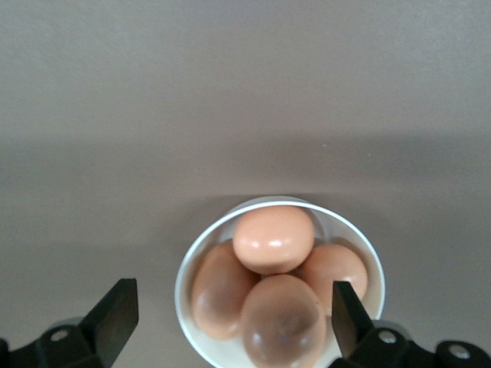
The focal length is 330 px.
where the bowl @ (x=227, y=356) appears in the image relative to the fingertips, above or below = below
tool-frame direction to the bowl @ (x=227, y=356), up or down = down
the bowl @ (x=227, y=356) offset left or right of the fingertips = 0.8 cm to the left
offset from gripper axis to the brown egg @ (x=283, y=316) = 2.3 cm to the right, 1.3 cm down
